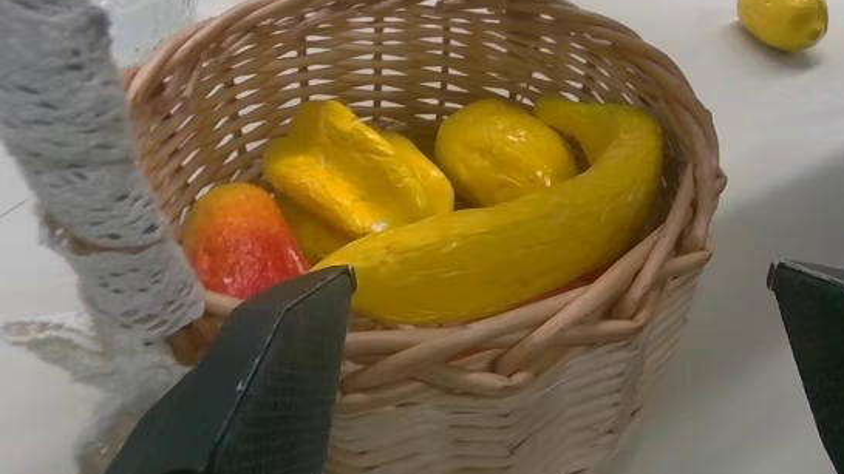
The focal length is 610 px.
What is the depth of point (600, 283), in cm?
13.8
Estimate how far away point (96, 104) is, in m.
0.09
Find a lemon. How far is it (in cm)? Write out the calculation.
Position in the image: (784, 13)
Opposite edges: (738, 10), (827, 10)
Apparent span = 827 − 738 = 89 px
True span ≈ 6.0 cm
Distance = focal length × true span ÷ apparent span = 610 × 6.0 ÷ 89 = 41.1 cm
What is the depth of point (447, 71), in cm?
27.5
